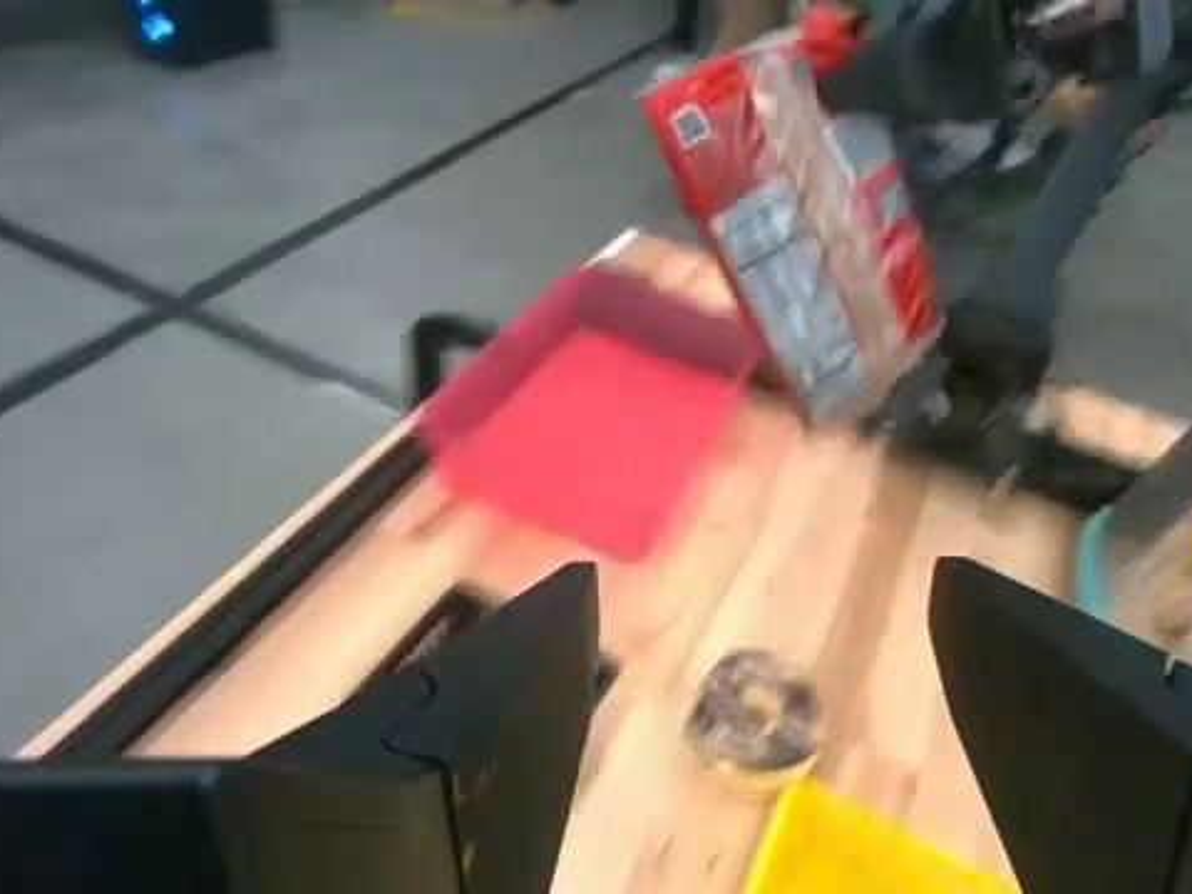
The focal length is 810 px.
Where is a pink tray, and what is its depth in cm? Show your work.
Position in the image: (574, 423)
Edges: (478, 357), (707, 454)
Size in pixels = √((707 - 478)² + (454 - 357)²) = 249 px
True size ≈ 19.6 cm
Distance = focal length × true size / size in pixels = 810 × 19.6 / 249 = 63.8 cm
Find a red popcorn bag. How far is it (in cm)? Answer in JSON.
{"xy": [788, 175], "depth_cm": 35.7}
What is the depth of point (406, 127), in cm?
287.9
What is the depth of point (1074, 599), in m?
0.61
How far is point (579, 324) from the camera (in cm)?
75.7
